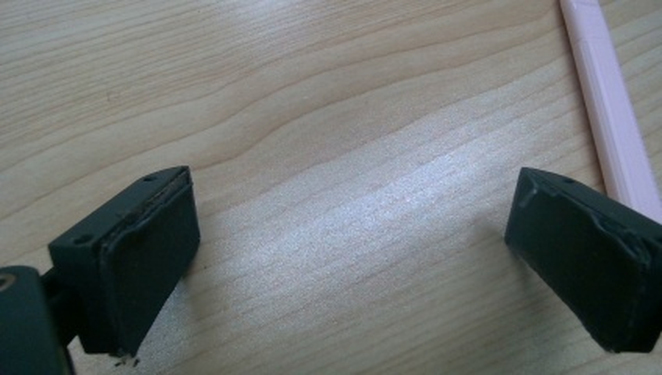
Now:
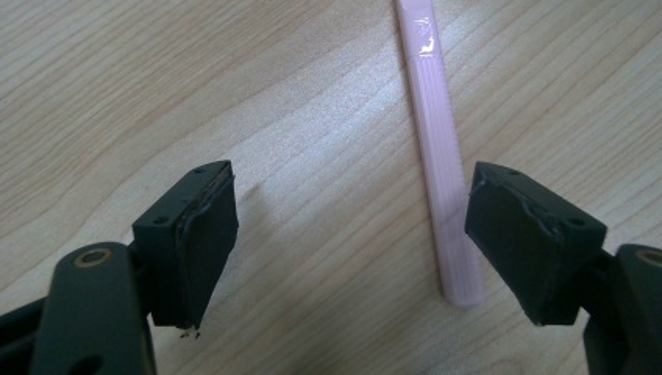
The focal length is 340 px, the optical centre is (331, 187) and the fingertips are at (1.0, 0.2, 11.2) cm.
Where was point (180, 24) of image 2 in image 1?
out of view
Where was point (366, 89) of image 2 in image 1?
[527, 64]
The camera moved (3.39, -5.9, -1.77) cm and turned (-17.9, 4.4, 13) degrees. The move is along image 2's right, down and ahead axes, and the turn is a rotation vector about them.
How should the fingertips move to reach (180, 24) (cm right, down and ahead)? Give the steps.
Match in image 1: out of view, so can't triangulate
Depth ≈ 12.4 cm
Right of the camera = (x - centre x) * depth / focal length = (180 - 331) * 12.4 / 340 = -5.5 cm
Down from the camera = (y - centre y) * depth / focal length = (24 - 187) * 12.4 / 340 = -5.9 cm
Offset = (right, down, depth) - fingertips = (-5.5, -5.9, 12.4) - (1.0, 0.2, 11.2) = (-6.5, -6.1, 1.2) cm
Between the fingers? no
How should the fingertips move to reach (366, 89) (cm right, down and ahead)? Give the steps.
Match in image 1: (527, 64)
Lens distortion: small
With the camera's turn undone = (527, 64) rotated by (17.9, -4.4, -13) degrees = (479, -116)
Disparity in y = -116 - 89 = -205 px
Pixels from centre = -116 - 187 = -303 px
Depth = (focal length * move down - pixels from centre * move ahead) / disparity = (340 * (-5.9) - (-303) * (-1.77)) / (-205) = (-2006 - 536.31) / (-205) = -2542.31 / (-205) = 12.4 cm
Right of the camera = (x - centre x) * depth / focal length = (366 - 331) * 12.4 / 340 = 1.3 cm
Down from the camera = (y - centre y) * depth / focal length = (89 - 187) * 12.4 / 340 = -3.6 cm
Offset = (right, down, depth) - fingertips = (1.3, -3.6, 12.4) - (1.0, 0.2, 11.2) = (0.3, -3.8, 1.2) cm
Between the fingers? no
